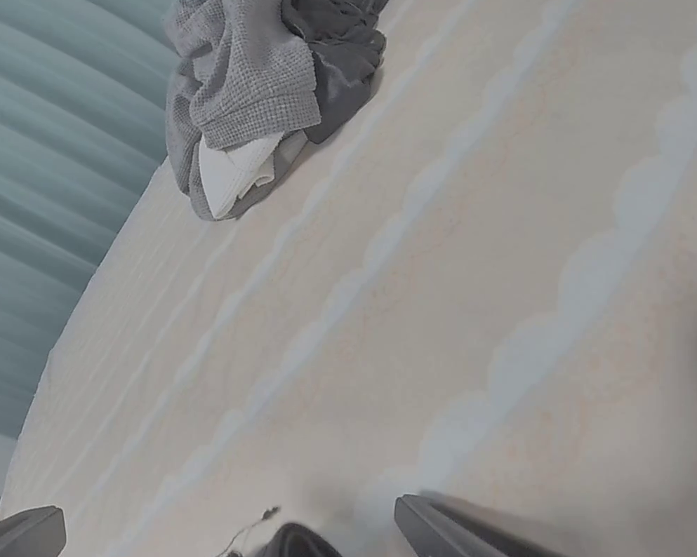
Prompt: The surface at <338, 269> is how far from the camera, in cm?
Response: 16.9

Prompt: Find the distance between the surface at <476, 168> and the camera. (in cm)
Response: 14.3

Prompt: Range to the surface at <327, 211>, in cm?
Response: 19.9

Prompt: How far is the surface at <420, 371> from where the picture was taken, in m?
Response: 0.115

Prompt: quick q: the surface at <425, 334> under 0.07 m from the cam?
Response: no

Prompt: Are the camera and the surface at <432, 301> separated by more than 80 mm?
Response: yes

